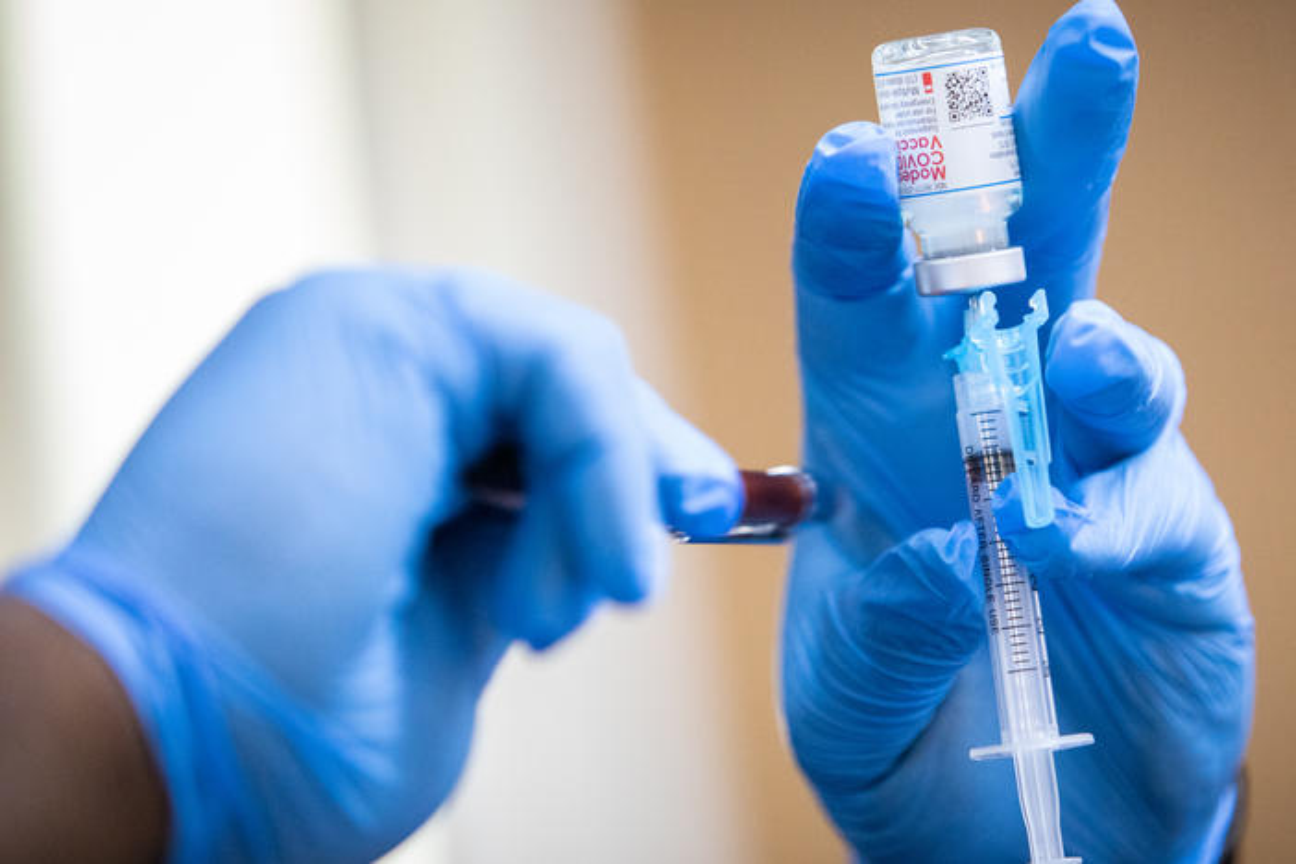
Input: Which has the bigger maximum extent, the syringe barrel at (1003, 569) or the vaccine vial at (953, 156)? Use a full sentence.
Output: Size-wise, of the syringe barrel at (1003, 569) and the vaccine vial at (953, 156), the bigger one is the syringe barrel.
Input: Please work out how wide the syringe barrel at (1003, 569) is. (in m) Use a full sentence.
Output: The width of the syringe barrel at (1003, 569) is 0.008 m.
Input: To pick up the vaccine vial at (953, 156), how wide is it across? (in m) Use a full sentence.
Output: Measured across, the vaccine vial at (953, 156) comes to 0.022 m.
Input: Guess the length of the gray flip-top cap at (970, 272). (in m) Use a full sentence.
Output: End to end, the gray flip-top cap at (970, 272) spans about 0.021 m.
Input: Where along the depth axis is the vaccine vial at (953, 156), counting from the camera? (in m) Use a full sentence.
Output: The distance between the lens and the vaccine vial at (953, 156) is 0.325 m.
